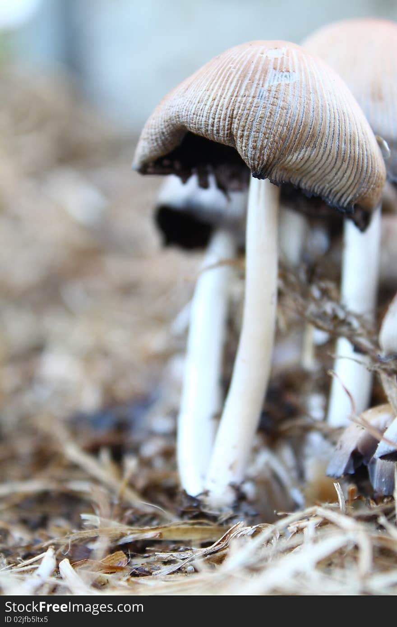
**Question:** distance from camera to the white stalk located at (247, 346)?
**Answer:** approximately 10.7 cm

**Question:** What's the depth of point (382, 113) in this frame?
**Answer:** approximately 10.5 cm

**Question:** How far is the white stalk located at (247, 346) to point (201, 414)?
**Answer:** approximately 1.9 cm

